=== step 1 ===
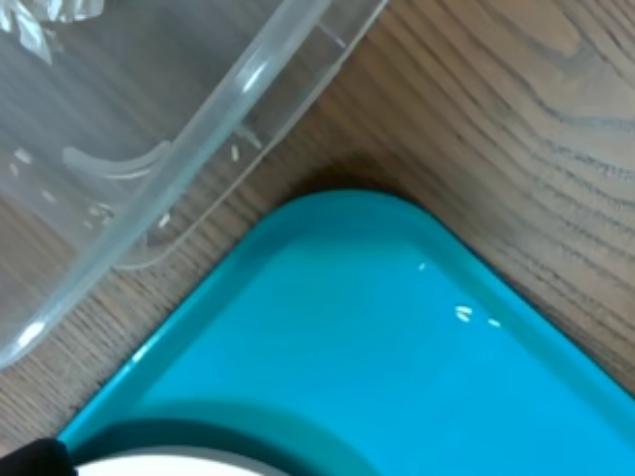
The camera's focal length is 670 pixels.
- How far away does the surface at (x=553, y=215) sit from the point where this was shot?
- about 0.246 metres
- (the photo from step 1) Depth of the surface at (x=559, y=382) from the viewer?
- about 0.259 metres
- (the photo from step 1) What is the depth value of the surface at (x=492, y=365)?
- about 0.261 metres
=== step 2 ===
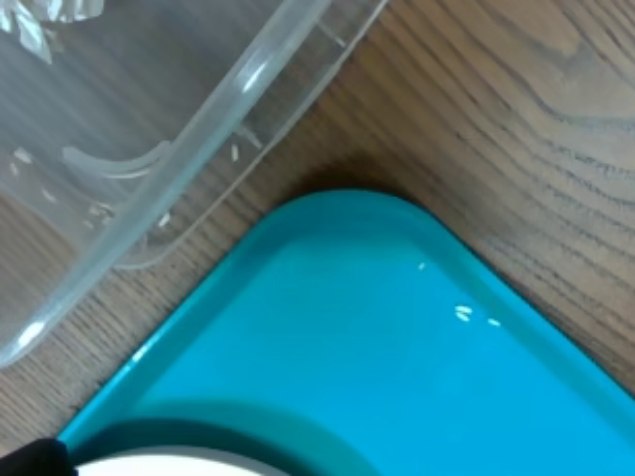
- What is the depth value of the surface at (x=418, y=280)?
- about 0.257 metres
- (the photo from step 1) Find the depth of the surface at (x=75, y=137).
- about 0.263 metres
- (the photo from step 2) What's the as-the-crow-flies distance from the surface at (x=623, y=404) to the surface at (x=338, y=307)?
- about 0.121 metres
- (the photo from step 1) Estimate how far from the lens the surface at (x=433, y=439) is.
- about 0.274 metres
